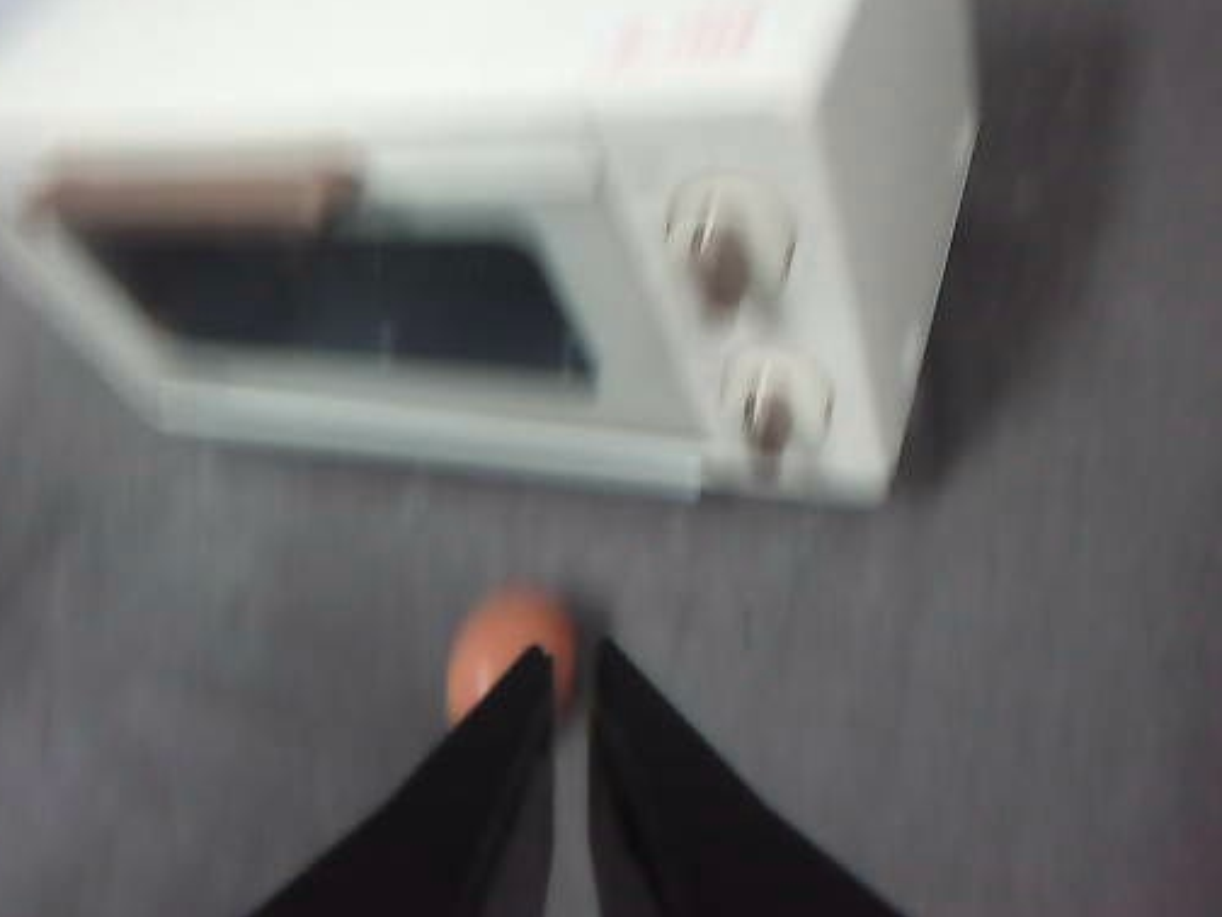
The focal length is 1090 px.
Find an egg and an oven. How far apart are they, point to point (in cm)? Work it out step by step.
Egg: at (495, 644), depth ~ 38.7 cm
Oven: at (495, 200), depth ~ 33.5 cm
Gap across the image ~ 14.7 cm
Depth gap = 38.7 - 33.5 = 5.2 cm
Distance = sqrt(gap across the image**2 + depth gap**2) = sqrt(14.7**2 + 5.2**2) = 15.6 cm
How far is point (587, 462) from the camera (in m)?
0.44
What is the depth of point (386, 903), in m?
0.07
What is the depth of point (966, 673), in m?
0.37
